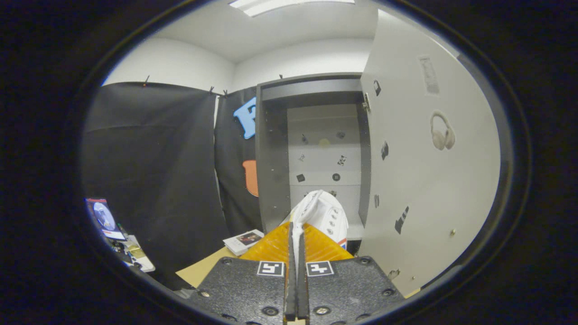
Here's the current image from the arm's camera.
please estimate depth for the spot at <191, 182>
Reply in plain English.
It's 898mm away.
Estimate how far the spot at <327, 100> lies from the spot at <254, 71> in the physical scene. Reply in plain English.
Close to 1763mm.
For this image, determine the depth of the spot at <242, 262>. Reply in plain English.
Estimated at 63mm.
